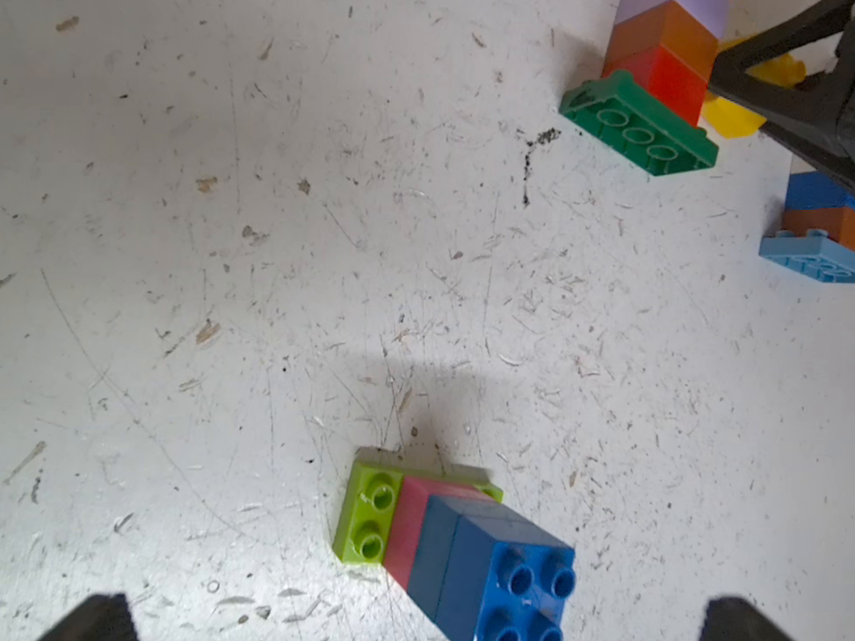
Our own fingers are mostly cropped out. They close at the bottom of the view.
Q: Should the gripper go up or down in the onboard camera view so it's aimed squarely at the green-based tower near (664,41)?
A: up
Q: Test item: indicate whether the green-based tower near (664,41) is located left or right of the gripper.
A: right
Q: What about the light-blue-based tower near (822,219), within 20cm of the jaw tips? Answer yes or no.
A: No.
